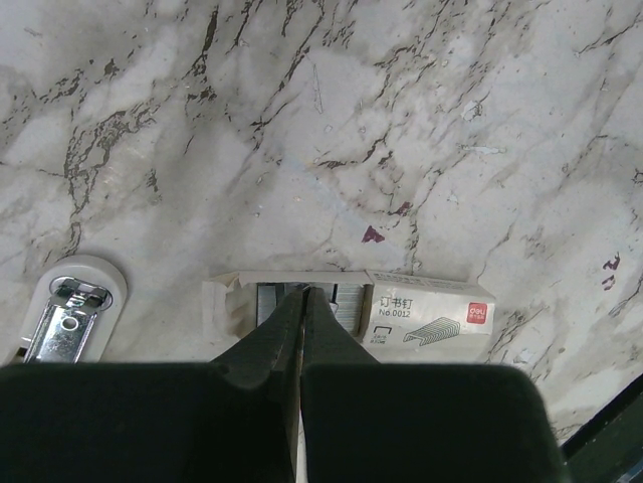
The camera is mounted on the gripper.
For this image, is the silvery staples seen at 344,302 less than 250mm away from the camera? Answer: Yep
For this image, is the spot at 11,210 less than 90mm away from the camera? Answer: Nope
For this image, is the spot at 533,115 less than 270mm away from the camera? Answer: Yep
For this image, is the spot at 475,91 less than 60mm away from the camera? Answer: Nope
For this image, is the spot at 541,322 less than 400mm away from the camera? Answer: Yep
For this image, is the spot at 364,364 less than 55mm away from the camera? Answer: Yep
